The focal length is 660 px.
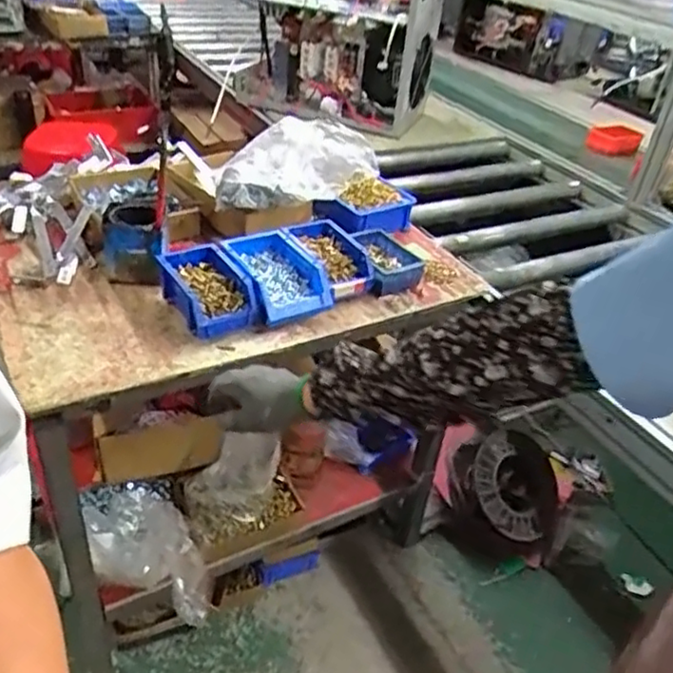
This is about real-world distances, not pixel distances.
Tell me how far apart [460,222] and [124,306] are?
2.989 ft

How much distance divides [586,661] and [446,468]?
0.492m

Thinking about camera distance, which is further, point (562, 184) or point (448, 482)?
point (562, 184)

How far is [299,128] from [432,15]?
1.807 feet

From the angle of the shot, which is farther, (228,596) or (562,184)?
(562,184)

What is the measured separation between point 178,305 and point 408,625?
0.886 metres

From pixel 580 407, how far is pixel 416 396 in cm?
54.4

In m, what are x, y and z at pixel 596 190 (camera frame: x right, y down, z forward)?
(0.669, -0.375, 1.707)

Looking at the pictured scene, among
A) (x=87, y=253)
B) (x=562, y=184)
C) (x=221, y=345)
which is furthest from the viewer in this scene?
(x=562, y=184)

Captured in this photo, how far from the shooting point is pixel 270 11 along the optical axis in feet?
6.241

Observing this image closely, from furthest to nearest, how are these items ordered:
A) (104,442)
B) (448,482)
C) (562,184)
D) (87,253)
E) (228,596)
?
(562,184)
(448,482)
(228,596)
(104,442)
(87,253)

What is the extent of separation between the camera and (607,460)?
1.800m

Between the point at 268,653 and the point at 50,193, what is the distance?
1016 millimetres

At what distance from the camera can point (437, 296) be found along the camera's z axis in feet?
3.770

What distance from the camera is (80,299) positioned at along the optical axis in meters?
1.024

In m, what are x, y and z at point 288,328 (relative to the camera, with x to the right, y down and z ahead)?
(-0.074, -0.012, 1.021)

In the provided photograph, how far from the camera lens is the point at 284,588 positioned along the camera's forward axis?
1.460 metres

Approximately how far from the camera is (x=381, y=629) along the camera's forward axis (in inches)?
57.20

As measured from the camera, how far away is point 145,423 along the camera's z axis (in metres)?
1.316

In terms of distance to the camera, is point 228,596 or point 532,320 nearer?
point 532,320

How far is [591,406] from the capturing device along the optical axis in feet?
3.345

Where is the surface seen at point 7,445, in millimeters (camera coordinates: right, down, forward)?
(-165, 55, 333)

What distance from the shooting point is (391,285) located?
3.735 feet
